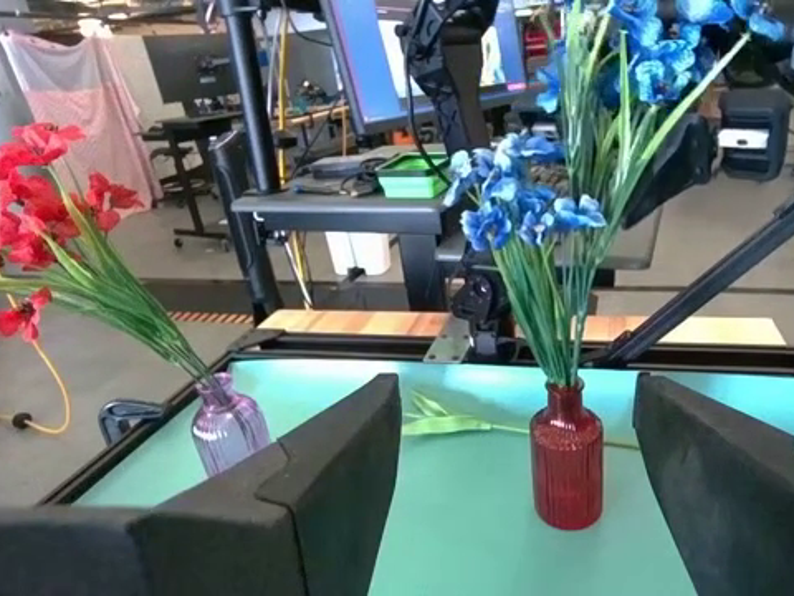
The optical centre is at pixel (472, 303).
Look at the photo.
1. Relative to the point where the closed fingertips meet, find the position of the red bloom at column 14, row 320 along the camera axes x right, y down, z forward. Give the answer in inches.
(-11.1, -0.3, 8.0)
2. where's the red vase relative to the fingertips? xyz in inches, axes x right, y down, z forward
(2.4, 3.0, 12.2)
